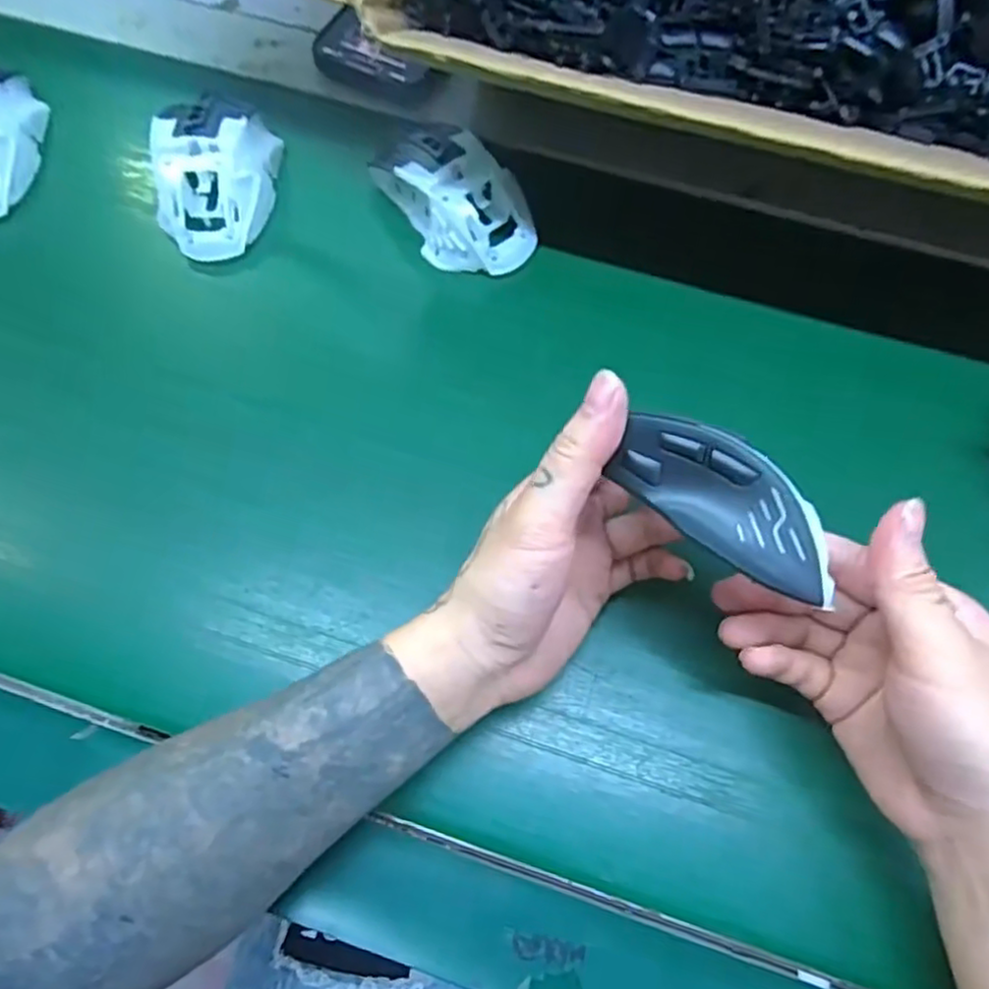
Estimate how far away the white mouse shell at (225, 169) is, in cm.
40.6
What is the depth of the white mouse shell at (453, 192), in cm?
39.5
